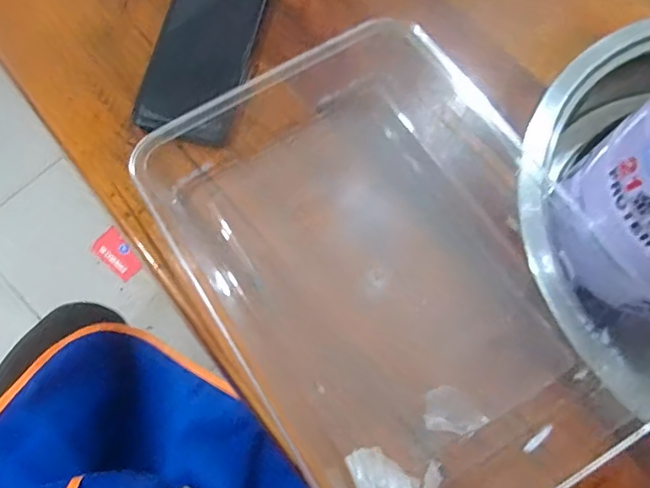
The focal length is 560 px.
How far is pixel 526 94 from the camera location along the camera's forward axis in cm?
48.8

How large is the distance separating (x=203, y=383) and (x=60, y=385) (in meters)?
0.16

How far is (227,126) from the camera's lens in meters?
0.43

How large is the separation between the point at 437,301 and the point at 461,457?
0.337 ft

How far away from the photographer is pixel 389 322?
0.40 m

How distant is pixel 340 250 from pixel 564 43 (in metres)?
0.27

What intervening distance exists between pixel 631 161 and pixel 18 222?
1.28m

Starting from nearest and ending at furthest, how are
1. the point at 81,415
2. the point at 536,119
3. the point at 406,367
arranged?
the point at 406,367
the point at 536,119
the point at 81,415

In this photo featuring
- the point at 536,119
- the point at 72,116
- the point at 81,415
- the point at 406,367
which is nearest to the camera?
the point at 406,367

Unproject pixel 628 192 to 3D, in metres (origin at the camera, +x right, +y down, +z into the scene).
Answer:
(0.181, -0.030, 0.377)

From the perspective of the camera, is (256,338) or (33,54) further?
(33,54)

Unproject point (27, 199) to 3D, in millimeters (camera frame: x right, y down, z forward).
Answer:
(-716, -108, 1251)

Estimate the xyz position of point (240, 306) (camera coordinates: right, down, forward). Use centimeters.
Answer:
(-6.2, 4.5, 39.1)

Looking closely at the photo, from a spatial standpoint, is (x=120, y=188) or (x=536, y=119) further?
(x=536, y=119)

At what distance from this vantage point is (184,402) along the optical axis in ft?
2.05

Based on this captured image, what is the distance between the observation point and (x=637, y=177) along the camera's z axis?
0.37m

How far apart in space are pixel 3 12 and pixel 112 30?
9.3cm

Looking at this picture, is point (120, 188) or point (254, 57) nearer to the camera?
point (120, 188)

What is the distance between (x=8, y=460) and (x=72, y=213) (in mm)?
966

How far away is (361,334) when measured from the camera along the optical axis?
391 mm

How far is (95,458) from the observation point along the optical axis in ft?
1.78

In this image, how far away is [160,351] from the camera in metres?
0.64

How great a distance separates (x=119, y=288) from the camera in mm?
1167
